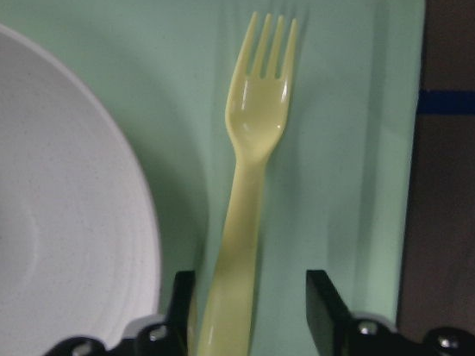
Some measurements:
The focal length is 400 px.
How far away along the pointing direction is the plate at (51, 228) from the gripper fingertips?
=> About 1.8 cm.
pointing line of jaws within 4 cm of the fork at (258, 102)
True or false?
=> False.
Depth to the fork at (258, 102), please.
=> About 16.6 cm.
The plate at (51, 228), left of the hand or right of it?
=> Left.
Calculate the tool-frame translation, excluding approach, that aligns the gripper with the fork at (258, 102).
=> Right by 0.3 cm / up by 7.7 cm.
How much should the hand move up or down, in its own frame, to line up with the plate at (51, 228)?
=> Up by 2.1 cm.
